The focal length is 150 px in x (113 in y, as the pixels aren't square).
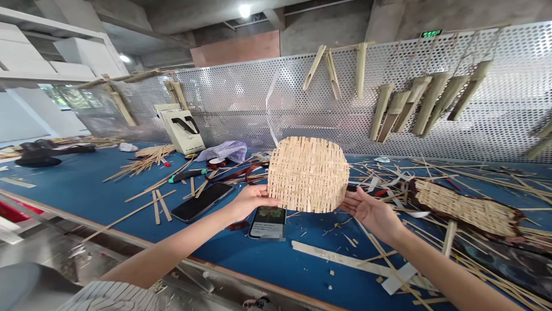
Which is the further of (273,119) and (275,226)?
(273,119)

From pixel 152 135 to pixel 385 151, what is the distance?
1.582 m

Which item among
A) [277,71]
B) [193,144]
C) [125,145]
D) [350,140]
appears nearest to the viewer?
[277,71]

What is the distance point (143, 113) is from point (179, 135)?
577mm

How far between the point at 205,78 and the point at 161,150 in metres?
0.571

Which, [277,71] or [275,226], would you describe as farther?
[277,71]

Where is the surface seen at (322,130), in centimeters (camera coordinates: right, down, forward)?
(20.5, -14.6, 65.7)

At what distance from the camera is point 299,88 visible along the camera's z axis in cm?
58.7

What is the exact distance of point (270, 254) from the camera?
10.76 inches

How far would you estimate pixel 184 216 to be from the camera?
36.7 cm

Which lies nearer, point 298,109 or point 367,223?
point 367,223

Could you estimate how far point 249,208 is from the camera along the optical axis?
0.288m

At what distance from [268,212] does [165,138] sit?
1.195m

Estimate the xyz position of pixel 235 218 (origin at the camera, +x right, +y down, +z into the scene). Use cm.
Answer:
(-7.8, 16.1, 28.6)

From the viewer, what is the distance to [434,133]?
1.860 ft

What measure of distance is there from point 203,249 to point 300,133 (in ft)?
1.974

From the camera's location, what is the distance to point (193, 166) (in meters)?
0.648

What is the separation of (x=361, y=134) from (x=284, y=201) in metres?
0.523

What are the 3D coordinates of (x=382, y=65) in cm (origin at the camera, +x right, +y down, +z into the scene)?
(34.2, -38.5, 47.8)

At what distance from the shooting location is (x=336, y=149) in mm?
344

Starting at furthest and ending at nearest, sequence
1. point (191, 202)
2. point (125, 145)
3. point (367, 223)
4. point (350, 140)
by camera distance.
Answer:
1. point (125, 145)
2. point (350, 140)
3. point (191, 202)
4. point (367, 223)

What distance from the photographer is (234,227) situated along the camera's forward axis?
331 millimetres

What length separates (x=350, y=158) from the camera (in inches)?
25.99
